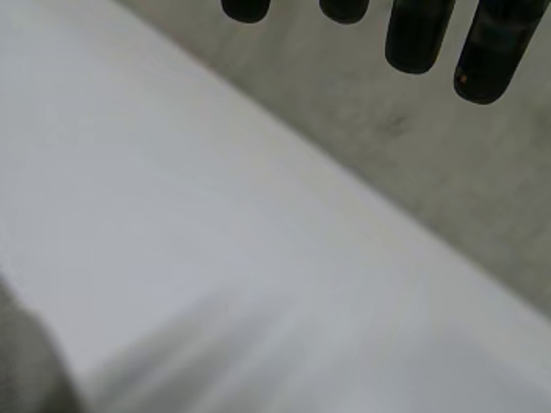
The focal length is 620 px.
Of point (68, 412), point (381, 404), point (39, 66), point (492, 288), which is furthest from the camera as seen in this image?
point (492, 288)

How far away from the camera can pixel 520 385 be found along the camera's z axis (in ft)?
1.595

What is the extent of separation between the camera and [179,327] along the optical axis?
1.069ft

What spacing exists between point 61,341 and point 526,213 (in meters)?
0.512

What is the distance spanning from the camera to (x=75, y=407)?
0.246 meters

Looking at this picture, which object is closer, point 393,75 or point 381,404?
point 381,404

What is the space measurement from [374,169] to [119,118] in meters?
0.311

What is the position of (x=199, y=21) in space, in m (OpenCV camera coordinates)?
(-0.092, -0.222, 0.744)

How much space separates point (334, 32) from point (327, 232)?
0.855ft

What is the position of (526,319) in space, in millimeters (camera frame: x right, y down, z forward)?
(245, 112, 621)

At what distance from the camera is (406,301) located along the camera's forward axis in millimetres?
503

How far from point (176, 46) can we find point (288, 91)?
15.5 centimetres

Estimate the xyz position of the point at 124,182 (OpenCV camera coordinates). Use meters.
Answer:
(-0.104, -0.017, 0.418)

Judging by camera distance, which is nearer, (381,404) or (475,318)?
(381,404)

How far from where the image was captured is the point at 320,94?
704mm

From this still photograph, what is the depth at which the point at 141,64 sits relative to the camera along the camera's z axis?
0.629 m

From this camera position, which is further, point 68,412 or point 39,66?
point 39,66

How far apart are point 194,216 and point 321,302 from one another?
0.348 ft

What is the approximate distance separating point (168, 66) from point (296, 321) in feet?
1.248

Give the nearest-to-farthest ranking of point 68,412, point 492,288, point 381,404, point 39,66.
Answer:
point 68,412 → point 381,404 → point 39,66 → point 492,288

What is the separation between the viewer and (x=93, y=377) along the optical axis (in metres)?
0.269

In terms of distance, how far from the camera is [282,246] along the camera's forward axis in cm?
46.5

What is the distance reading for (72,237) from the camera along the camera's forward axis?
34.0 cm
